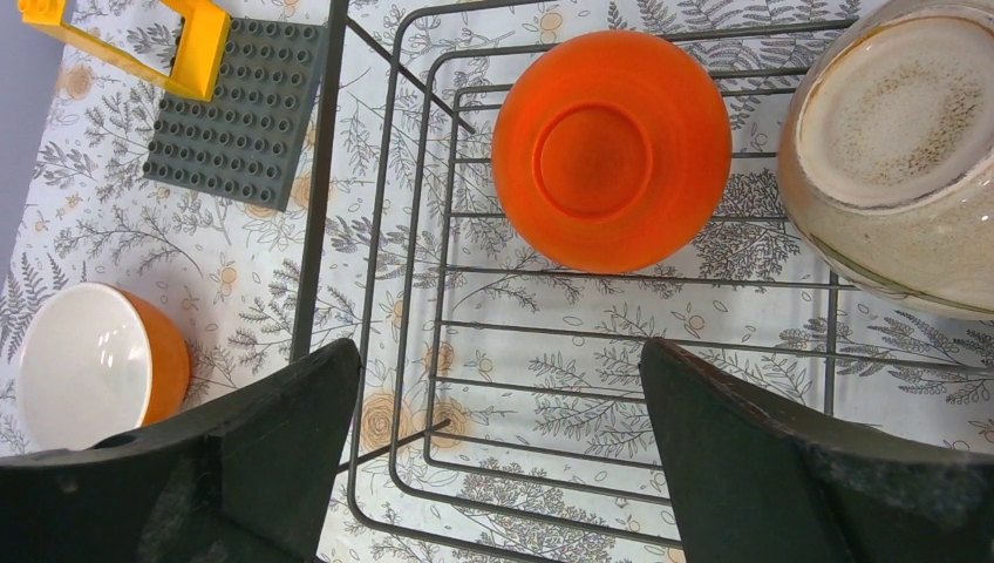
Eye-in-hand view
Query: check: width of the orange bowl at [612, 134] < 50 millimetres?
(A) Yes
(B) No
Result: (B)
Query: Which would the camera see as farther away: the dish rack at [464, 108] or the orange bowl at [612, 134]?
(A) the orange bowl
(B) the dish rack
Result: (B)
